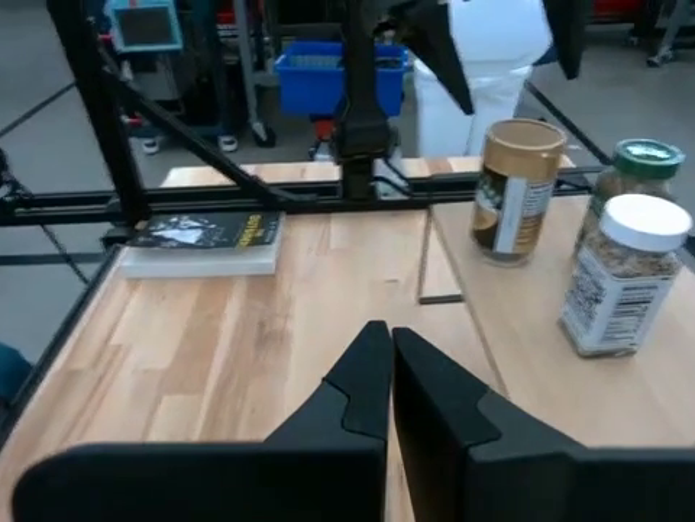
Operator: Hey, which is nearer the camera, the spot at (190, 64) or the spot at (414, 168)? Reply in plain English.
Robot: The spot at (414, 168), by the look of it.
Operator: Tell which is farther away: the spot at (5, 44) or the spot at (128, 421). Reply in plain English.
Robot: The spot at (5, 44) sits farther back.
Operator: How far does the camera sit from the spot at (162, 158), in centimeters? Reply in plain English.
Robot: Depth: 253.3 cm.
